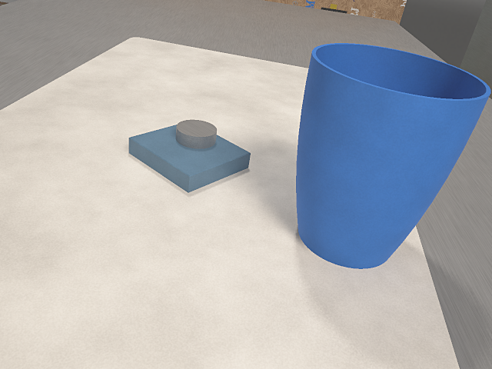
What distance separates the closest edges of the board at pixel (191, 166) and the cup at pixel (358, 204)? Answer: 5.4 cm
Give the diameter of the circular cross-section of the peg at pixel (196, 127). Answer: 2.7 cm
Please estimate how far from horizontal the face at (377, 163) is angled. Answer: 85°
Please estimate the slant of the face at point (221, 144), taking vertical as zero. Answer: 90°
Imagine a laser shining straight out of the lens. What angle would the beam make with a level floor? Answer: 31°
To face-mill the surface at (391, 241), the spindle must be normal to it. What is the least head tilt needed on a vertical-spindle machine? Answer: 77°
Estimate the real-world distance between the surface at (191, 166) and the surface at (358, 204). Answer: 11.2 cm
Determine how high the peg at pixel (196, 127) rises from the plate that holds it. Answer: 0.9 cm
